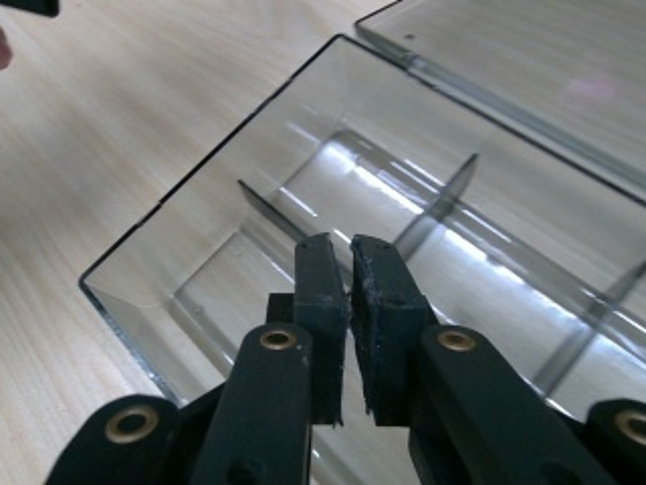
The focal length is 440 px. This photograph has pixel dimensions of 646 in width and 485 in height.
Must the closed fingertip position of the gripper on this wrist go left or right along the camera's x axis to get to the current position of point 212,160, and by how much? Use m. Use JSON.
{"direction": "left", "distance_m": 0.040}

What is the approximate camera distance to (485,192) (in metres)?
0.170

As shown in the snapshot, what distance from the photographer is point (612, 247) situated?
15.3 centimetres

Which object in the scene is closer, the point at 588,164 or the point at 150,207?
the point at 588,164

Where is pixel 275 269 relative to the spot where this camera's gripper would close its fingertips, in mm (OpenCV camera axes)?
(-23, 4, 59)

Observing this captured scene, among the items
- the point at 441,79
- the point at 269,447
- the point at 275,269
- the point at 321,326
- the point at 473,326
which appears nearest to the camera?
the point at 269,447

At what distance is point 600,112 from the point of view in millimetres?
177

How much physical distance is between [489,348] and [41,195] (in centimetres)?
22.0

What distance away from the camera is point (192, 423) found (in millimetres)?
60

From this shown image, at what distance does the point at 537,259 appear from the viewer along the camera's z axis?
0.516 ft

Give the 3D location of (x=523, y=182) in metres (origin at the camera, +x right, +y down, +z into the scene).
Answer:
(0.076, -0.023, 0.169)

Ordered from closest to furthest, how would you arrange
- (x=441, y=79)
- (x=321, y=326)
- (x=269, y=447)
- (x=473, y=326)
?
(x=269, y=447) < (x=321, y=326) < (x=473, y=326) < (x=441, y=79)

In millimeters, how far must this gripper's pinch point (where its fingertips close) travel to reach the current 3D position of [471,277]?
67

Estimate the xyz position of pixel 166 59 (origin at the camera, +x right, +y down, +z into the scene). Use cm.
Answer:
(-8.4, -9.8, 23.1)

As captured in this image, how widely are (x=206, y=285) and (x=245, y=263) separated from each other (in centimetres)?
1.8

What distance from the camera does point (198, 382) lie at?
0.161m

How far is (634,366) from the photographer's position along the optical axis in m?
0.140

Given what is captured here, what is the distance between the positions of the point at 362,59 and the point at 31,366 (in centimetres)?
18.0

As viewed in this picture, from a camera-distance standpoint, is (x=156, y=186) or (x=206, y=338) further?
(x=156, y=186)

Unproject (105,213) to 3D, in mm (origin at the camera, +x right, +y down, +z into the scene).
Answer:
(-101, -14, 199)

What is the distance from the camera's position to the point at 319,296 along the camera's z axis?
3.16 inches

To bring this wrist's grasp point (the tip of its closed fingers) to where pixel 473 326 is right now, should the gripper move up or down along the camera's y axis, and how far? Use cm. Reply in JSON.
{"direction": "down", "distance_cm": 2.2}

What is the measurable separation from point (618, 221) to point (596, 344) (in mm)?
45

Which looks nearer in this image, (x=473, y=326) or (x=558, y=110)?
(x=473, y=326)

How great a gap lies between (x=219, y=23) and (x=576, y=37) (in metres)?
0.174

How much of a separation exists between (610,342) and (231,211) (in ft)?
0.454

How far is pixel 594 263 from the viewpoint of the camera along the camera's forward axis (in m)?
0.153
